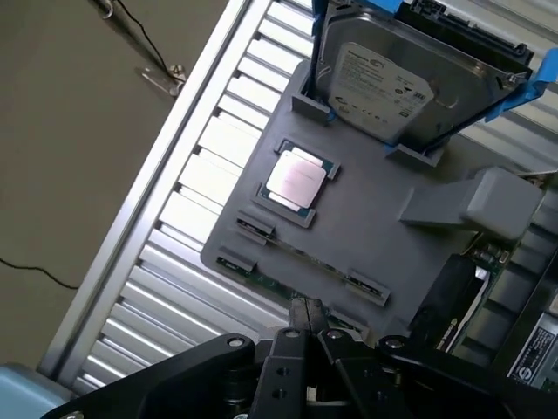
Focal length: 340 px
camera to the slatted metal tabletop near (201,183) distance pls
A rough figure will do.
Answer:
About 32 centimeters.
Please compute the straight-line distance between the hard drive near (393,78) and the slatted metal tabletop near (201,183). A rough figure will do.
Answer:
About 19 centimeters.
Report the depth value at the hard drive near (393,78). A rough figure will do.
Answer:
About 20 centimeters.
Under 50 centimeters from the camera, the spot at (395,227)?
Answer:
Yes.
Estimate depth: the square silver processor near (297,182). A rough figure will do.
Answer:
About 29 centimeters.
